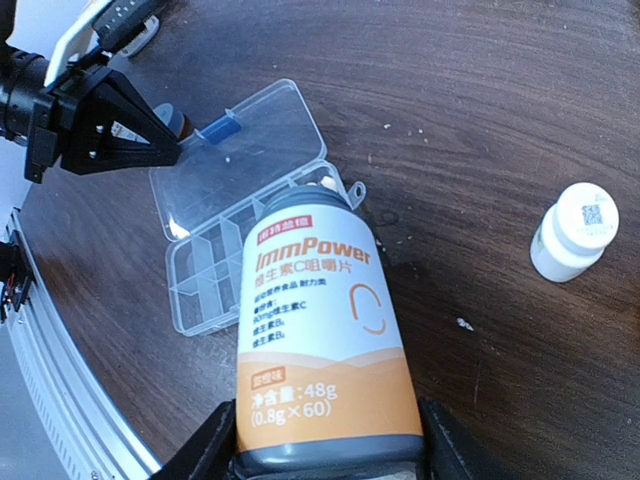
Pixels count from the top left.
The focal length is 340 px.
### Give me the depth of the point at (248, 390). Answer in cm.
7.6 cm

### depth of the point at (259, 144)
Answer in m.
0.235 m

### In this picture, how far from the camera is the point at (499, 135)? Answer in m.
0.168 m

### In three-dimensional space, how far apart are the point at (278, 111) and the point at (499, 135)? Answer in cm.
15.6 cm

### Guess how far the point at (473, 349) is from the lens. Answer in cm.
14.1 cm

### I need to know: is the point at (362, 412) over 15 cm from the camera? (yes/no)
no

